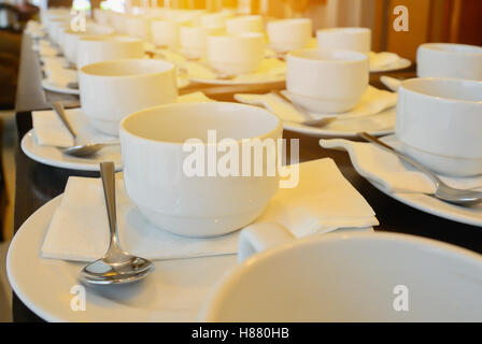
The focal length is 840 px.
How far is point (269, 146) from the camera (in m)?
0.43
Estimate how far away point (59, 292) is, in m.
0.39
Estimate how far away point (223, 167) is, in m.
0.42
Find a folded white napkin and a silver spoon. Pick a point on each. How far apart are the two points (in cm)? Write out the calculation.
Folded white napkin: at (155, 243), depth ≈ 43.5 cm
Silver spoon: at (114, 255), depth ≈ 41.5 cm
Offset in the image plane ≈ 1.9 cm
Depth offset = 43.5 − 41.5 = 2.0 cm
Straight-line distance = √(offset in the image plane² + depth offset²) = √(1.9² + 2.0²) = 2.8 cm
